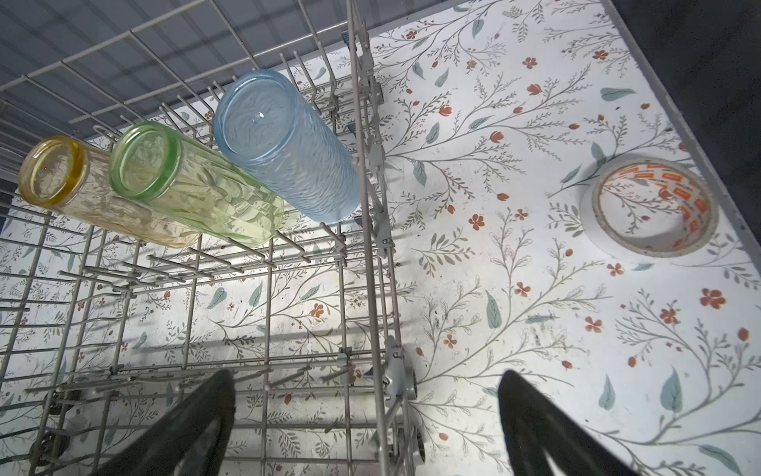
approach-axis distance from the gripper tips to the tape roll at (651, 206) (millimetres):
177
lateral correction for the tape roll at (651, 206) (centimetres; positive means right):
28.1
